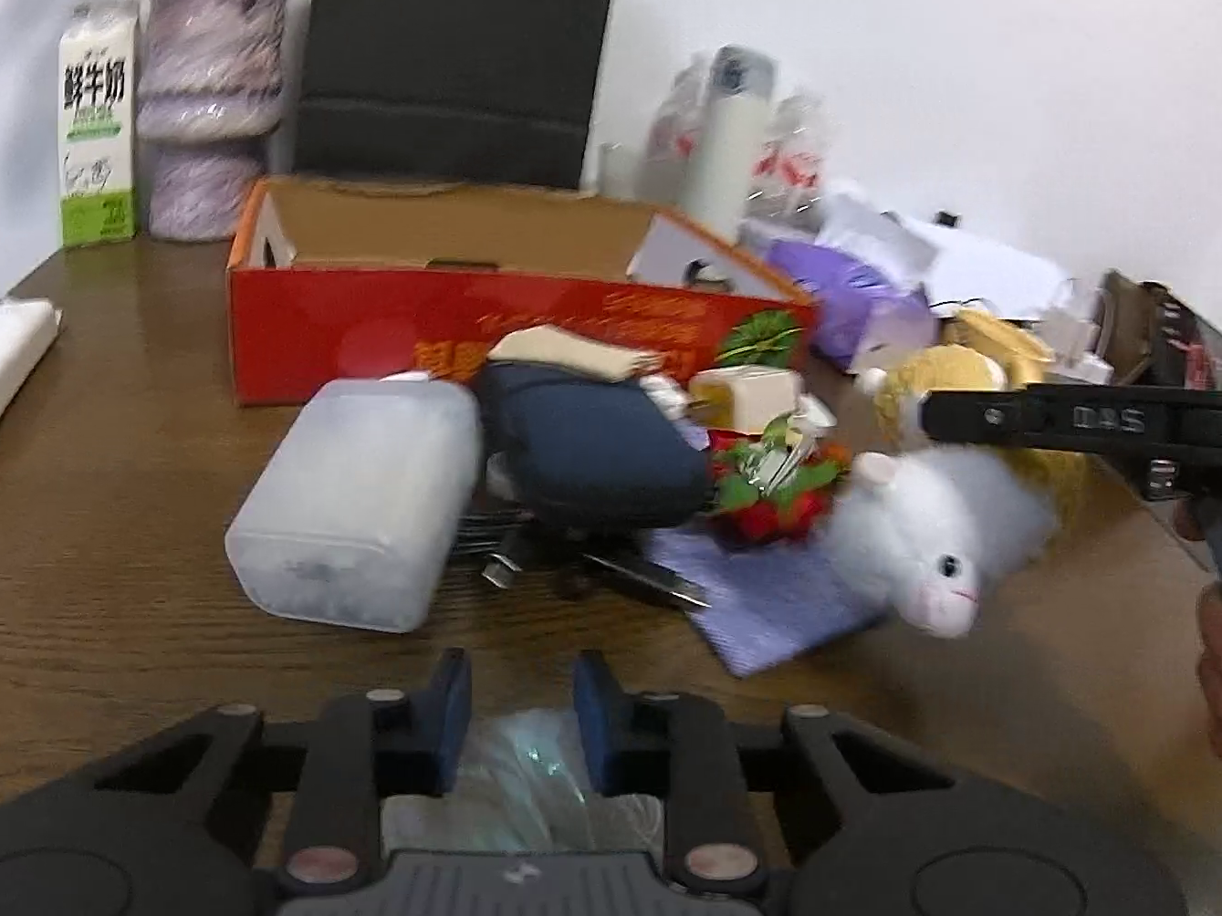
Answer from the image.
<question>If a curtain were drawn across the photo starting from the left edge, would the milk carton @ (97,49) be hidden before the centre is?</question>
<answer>yes</answer>
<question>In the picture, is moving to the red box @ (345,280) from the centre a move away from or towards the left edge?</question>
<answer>towards</answer>
